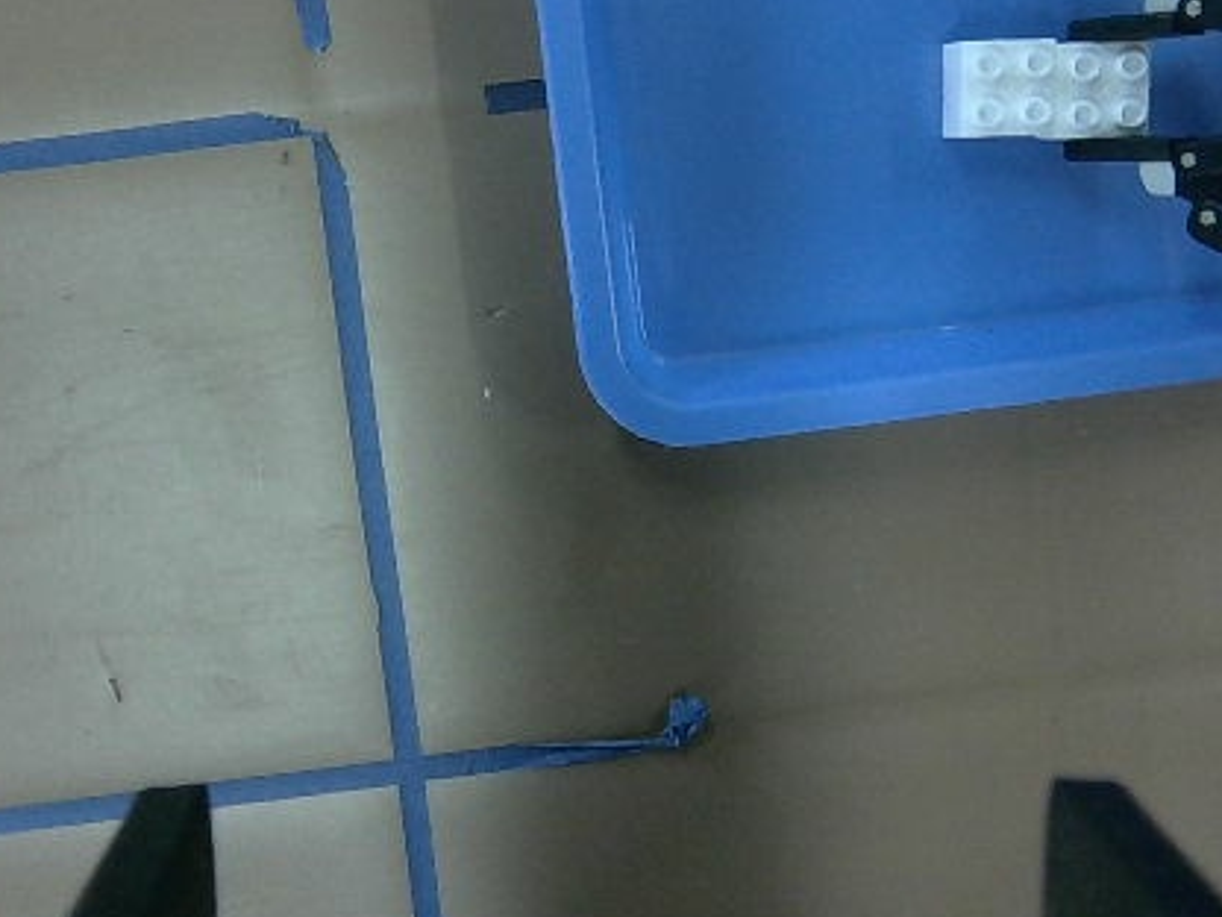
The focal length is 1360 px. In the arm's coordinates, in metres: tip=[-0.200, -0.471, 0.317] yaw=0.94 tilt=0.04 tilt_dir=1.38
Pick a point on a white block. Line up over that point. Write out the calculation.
White block: at (1047, 89)
Going straight down, the gripper lands at: (538, 382)
Gap right in the picture ≈ 0.171 m
Gap up in the picture ≈ 0.098 m
Picture right, in the arm's axes = (cos(yaw), sin(yaw)) = (cos(0.94), sin(0.94)) = (0.590, 0.808)
Picture up, in the arm's axes = (-sin(yaw), cos(yaw)) = (-0.808, 0.590)
Move = gap right * picture right + gap up * picture up = 0.171 * (0.590, 0.808) + 0.098 * (-0.808, 0.590) = (0.022, 0.196) m
Goal = tip + move = (-0.200, -0.471) + (0.022, 0.196) = (-0.178, -0.275) m
Length of the move = sqrt(0.022^2 + 0.196^2) = 0.197 m
Lined up before the move (within 0.02 m)? 0.197 >= 0.02, so no
